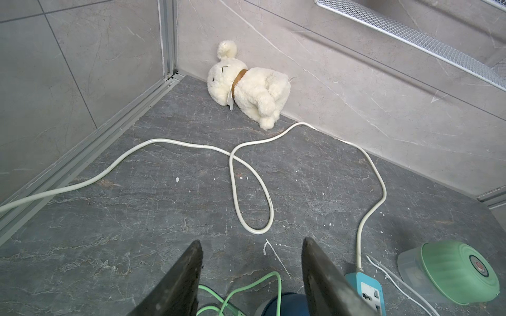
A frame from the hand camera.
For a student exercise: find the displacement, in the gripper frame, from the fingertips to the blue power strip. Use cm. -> right 19.1 cm, down 23.5 cm and forward 10.6 cm
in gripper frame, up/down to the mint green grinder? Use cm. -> down 21.3 cm
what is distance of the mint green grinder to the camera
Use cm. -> 29.5 cm
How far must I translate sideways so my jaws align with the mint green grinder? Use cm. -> right 32.2 cm
